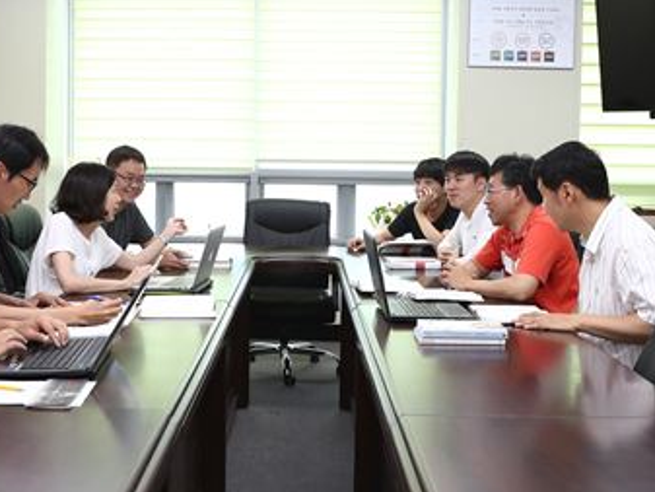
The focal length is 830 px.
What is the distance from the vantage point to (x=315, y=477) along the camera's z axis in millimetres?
3406

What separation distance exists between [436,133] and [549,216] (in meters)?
3.02

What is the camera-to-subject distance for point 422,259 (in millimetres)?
4205

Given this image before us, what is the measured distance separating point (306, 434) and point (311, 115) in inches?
111

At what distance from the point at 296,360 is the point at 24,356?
136 inches

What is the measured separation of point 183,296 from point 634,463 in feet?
6.07

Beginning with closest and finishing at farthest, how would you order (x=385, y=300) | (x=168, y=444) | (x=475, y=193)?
1. (x=168, y=444)
2. (x=385, y=300)
3. (x=475, y=193)

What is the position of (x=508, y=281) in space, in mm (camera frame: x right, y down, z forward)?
(675, 129, 3163)

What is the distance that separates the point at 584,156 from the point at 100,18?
431 cm

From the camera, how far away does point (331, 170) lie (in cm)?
613

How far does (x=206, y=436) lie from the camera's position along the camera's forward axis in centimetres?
288

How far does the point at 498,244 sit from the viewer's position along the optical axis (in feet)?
12.5

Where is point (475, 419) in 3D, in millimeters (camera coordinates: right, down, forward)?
(287, 336, 1655)

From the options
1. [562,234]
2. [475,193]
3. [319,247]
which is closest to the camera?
[562,234]

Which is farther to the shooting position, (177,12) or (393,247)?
(177,12)

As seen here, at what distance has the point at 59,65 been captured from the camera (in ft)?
19.3

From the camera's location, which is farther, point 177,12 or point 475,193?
point 177,12

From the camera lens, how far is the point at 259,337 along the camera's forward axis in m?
5.16

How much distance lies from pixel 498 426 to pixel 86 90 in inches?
202

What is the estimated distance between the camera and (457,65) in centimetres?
571

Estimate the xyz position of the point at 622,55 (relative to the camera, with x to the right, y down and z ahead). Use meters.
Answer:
(1.75, -1.14, 4.99)

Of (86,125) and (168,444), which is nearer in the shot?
(168,444)

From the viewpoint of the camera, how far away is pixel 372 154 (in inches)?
239
